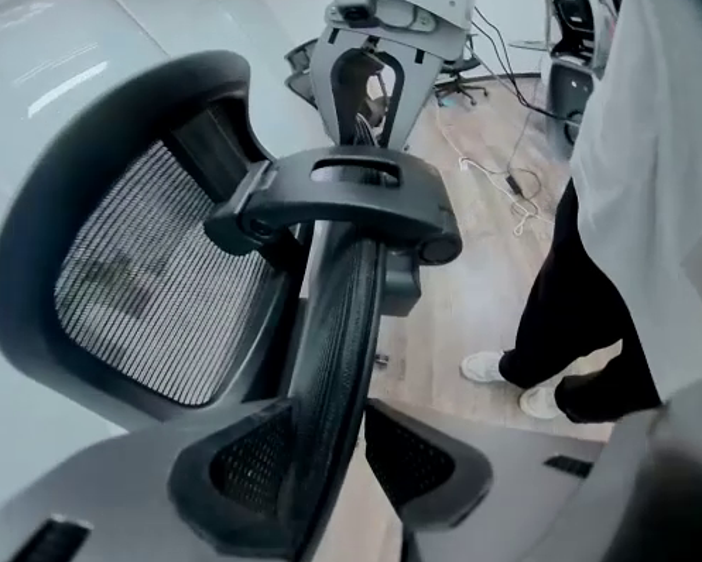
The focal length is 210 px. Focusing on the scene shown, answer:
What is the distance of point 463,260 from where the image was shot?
3.323 ft

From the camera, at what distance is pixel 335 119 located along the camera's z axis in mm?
166

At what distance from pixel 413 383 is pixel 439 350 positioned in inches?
6.91

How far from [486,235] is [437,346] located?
0.660 metres

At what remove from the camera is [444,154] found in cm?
151.0

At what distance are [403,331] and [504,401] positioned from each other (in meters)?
0.503

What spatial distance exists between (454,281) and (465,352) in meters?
0.335

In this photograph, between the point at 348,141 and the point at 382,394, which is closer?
the point at 348,141

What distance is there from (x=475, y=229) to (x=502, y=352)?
670 mm

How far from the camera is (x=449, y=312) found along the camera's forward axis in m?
0.905

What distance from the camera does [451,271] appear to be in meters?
1.003

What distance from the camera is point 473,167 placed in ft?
4.400

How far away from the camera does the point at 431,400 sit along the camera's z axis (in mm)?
747

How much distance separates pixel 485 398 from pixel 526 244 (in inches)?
30.90

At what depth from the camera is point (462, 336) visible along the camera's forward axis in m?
0.837

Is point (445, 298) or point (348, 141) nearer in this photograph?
point (348, 141)

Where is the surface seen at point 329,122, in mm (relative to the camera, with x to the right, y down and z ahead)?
(-16, -144, 171)

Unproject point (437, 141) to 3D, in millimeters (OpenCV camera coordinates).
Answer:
(749, -1196, 1637)

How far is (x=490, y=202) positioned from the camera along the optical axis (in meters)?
1.146

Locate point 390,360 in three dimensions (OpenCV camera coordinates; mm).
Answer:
(175, 343, 879)
